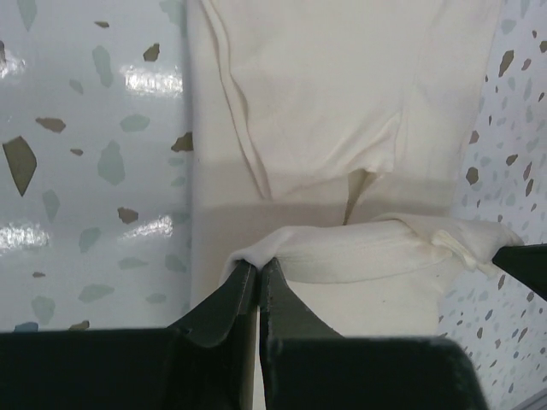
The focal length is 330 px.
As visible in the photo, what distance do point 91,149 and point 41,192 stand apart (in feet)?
0.10

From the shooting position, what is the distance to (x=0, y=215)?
15.4 cm

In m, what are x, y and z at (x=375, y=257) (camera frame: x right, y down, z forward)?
(0.059, 0.030, 0.203)

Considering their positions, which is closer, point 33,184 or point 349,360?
point 349,360

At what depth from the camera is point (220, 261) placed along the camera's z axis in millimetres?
208

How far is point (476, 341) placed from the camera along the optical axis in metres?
0.42

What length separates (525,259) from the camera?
231 mm

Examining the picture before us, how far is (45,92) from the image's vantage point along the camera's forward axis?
0.15 meters

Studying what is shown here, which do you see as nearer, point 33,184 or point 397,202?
point 33,184

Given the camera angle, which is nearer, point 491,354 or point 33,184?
point 33,184

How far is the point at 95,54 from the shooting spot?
153mm

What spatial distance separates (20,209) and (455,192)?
12.90 inches

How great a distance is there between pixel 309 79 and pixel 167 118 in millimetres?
86

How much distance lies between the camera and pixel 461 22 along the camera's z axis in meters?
0.24

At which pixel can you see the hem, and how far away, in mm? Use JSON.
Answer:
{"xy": [367, 251], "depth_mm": 199}

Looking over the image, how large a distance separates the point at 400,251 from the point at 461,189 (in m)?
0.15

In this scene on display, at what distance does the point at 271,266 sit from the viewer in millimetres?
126

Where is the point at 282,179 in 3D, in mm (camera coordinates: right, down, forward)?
(2, -17, 207)
